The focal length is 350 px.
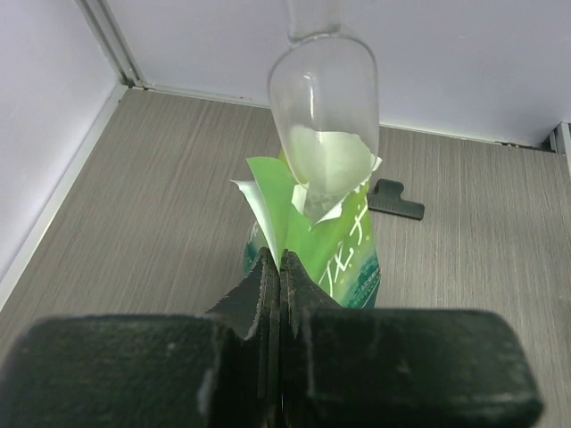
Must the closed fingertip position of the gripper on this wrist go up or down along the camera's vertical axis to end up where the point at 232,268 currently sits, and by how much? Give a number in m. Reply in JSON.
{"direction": "down", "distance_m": 0.049}

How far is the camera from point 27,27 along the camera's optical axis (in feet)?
1.441

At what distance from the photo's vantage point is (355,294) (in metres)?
0.277

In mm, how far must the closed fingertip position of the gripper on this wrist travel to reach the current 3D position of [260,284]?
50

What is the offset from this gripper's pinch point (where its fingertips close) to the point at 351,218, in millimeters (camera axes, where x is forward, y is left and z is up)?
(103, -50, 17)

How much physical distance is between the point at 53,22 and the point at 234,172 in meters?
0.317

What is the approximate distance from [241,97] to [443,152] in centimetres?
33.7

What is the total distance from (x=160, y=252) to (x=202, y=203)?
87mm

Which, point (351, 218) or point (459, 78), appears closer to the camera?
point (351, 218)

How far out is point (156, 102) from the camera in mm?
578

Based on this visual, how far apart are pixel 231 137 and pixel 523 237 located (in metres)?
0.433

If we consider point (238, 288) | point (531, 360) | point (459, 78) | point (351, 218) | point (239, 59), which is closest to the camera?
point (238, 288)

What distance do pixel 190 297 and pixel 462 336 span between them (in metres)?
0.430

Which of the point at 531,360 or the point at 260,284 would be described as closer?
the point at 260,284

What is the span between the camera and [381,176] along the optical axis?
1.657 ft

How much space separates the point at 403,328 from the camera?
0.034 meters

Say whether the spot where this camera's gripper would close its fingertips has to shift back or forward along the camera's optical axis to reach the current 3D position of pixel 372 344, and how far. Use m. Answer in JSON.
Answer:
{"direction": "back", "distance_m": 0.117}

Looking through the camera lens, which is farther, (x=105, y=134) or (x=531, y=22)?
(x=105, y=134)

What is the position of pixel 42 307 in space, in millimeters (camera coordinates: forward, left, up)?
(429, 302, -113)

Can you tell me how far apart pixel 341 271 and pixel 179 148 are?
0.371m

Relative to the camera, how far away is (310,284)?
0.101 meters

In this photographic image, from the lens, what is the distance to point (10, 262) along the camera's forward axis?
0.469 metres

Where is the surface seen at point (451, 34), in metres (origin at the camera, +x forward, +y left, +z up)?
(0.450, -0.214, 0.236)

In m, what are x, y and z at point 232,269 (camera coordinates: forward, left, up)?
(0.446, 0.069, -0.069)

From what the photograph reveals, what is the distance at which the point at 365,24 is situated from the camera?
18.12 inches

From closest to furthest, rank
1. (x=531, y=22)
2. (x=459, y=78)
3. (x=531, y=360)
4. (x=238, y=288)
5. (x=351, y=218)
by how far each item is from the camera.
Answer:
(x=238, y=288), (x=351, y=218), (x=531, y=360), (x=531, y=22), (x=459, y=78)

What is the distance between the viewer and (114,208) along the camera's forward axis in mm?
490
